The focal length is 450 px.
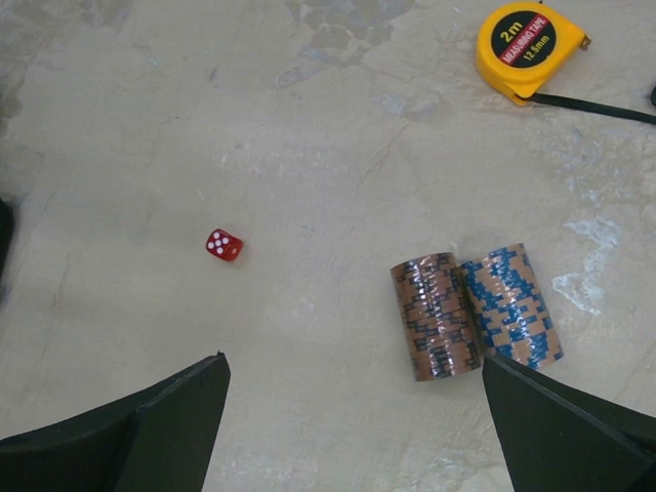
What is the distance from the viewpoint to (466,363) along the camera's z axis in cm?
23.7

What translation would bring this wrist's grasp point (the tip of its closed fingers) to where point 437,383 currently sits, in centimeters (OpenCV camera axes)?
(5.9, 4.9, 12.8)

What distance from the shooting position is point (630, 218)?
0.855 ft

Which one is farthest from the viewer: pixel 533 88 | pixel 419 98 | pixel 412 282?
pixel 419 98

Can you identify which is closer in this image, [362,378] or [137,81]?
[362,378]

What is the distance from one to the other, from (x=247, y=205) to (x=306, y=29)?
140 mm

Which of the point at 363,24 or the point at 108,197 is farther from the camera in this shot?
the point at 108,197

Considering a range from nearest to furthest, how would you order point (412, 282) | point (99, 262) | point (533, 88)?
point (412, 282), point (533, 88), point (99, 262)

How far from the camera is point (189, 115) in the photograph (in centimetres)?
34.7

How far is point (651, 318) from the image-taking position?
9.82 inches

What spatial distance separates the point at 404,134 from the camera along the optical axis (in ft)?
0.997

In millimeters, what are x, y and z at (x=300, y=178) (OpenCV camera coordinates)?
(-19, -47, 317)

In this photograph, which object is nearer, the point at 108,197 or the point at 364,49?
the point at 364,49

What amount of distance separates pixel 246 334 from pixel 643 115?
0.295 metres

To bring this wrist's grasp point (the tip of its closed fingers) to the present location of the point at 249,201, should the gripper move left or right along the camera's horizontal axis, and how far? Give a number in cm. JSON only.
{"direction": "left", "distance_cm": 6.4}

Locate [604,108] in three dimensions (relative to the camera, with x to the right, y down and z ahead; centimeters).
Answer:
(17.8, -8.9, 27.2)

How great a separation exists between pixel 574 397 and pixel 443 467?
0.201m

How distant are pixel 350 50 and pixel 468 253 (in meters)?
0.170

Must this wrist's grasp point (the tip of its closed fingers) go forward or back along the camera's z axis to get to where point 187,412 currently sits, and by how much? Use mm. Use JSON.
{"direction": "back", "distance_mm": 35}

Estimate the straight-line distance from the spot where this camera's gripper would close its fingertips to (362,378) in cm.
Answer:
14.8

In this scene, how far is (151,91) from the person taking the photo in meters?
0.358

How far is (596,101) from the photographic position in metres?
0.276

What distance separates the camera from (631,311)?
0.252 m

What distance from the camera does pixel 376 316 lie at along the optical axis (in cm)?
28.9

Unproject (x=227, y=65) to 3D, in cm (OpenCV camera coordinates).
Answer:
(-7.6, -13.8, 34.6)

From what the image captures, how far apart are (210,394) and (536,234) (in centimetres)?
22.5

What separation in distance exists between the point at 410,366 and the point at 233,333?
0.402ft
